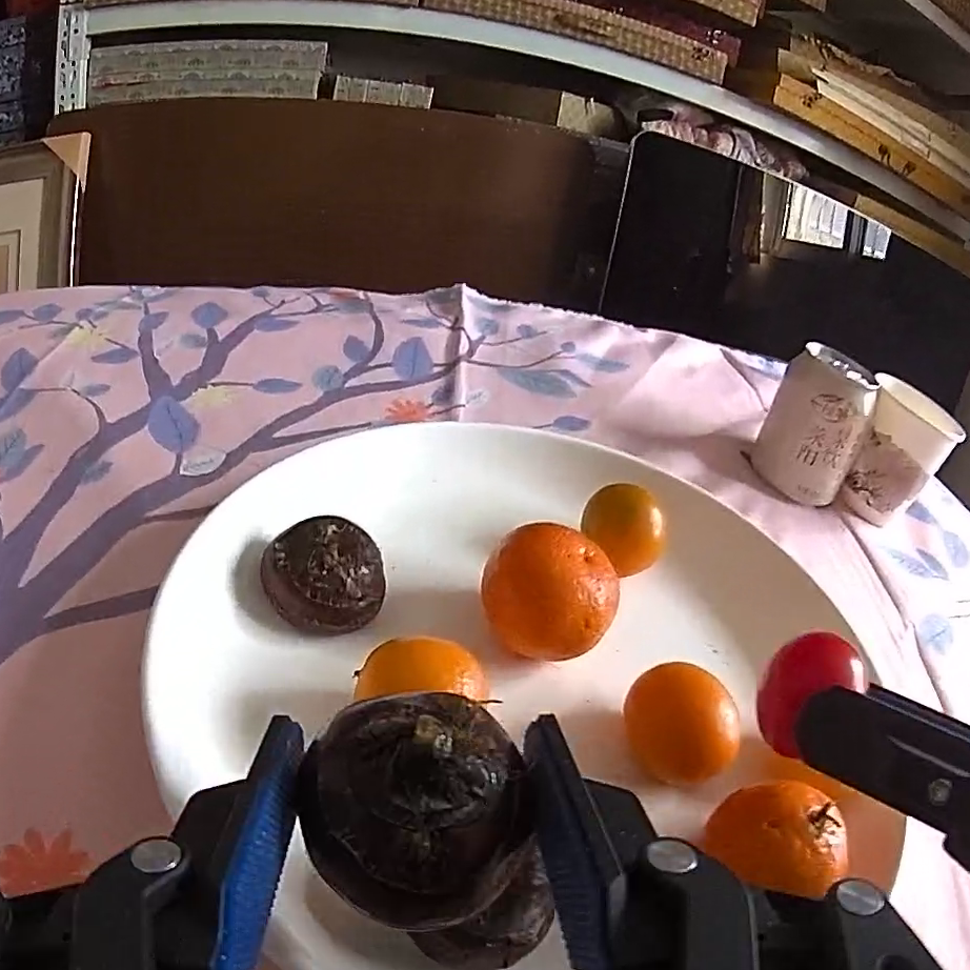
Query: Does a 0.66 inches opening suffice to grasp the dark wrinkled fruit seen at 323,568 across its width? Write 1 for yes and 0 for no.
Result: 0
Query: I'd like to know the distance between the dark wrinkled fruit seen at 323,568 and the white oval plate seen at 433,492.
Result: About 3.1 inches apart.
